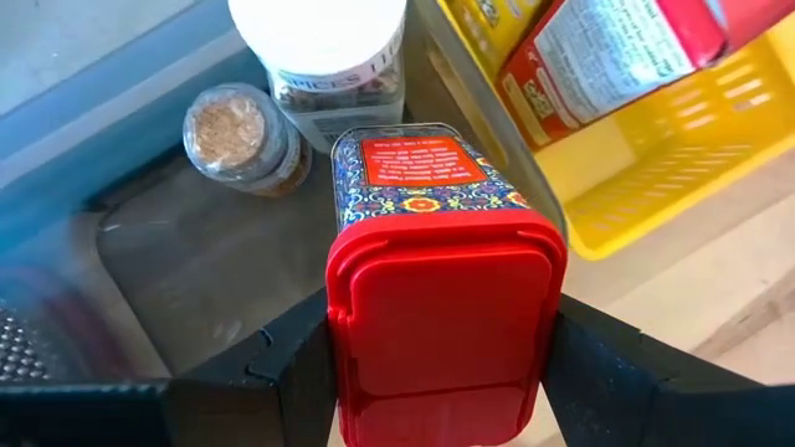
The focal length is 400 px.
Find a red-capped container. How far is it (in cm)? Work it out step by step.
Position in the image: (445, 268)
Opposite edges: (327, 285), (560, 285)
Apparent size = 560 - 327 = 233 px
Physical size ≈ 4.6 cm
Distance from the camera = focal length · physical size / apparent size = 400 · 4.6 / 233 = 7.9 cm
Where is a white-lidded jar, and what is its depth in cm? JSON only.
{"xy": [324, 42], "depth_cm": 9.7}
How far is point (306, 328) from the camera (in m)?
0.08
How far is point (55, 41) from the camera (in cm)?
20.6
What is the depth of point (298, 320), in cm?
7.9
